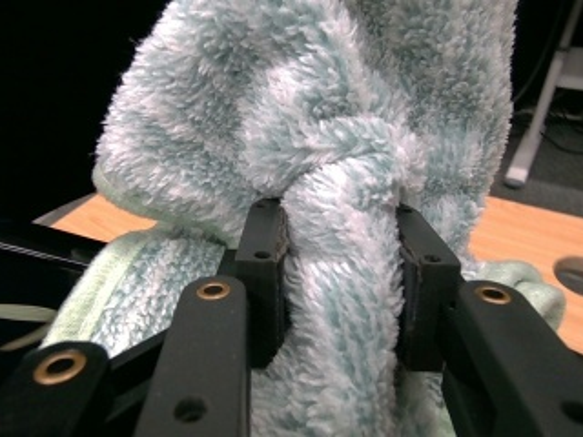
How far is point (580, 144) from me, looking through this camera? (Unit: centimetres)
156.7 centimeters

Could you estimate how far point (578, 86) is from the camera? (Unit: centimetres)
143.2 centimeters

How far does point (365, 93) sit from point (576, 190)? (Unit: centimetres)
160.6 centimeters

